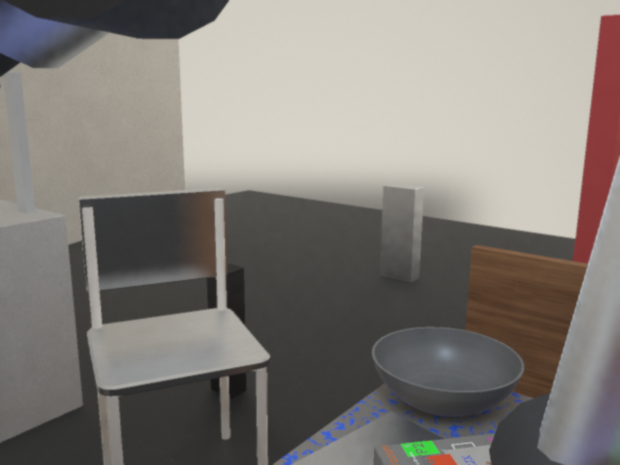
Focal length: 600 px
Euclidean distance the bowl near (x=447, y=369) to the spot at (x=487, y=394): 14.9 cm.
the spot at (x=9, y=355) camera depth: 197.5 cm.
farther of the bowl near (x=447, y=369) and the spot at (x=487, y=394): The bowl near (x=447, y=369).
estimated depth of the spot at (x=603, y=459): 33.4 cm.
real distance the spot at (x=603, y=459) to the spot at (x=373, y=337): 255.3 cm.
